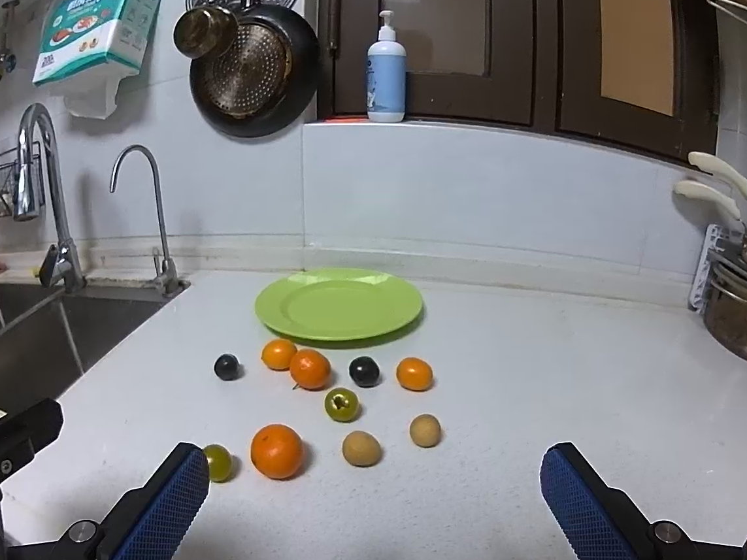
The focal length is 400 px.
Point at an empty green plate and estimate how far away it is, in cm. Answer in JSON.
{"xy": [338, 308], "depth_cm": 53.1}
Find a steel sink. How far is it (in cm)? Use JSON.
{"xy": [30, 332], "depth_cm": 53.0}
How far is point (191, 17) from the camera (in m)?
0.41
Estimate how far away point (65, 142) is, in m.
0.60
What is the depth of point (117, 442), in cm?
29.5
